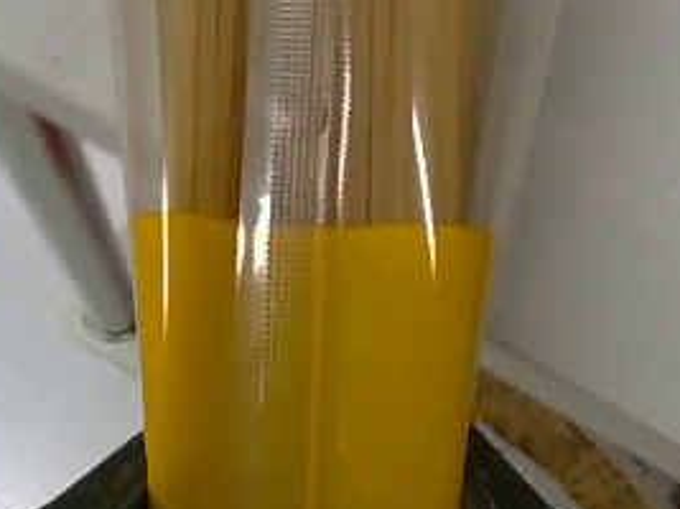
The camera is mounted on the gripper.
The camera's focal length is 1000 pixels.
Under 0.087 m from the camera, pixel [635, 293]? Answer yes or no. No.
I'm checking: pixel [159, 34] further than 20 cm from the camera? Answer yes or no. No.
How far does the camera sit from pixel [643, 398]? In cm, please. 16.7 cm.
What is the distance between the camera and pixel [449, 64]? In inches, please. 4.8 in.
